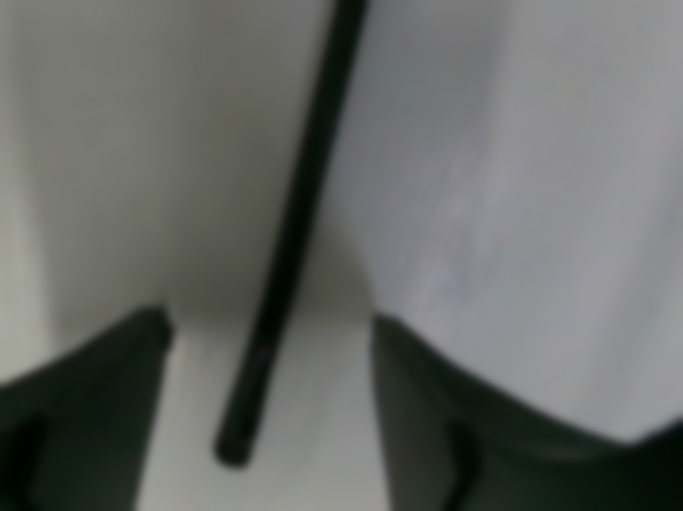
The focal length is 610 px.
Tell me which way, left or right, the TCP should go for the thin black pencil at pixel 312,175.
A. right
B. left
A
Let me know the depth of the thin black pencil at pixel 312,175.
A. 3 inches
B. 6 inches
B
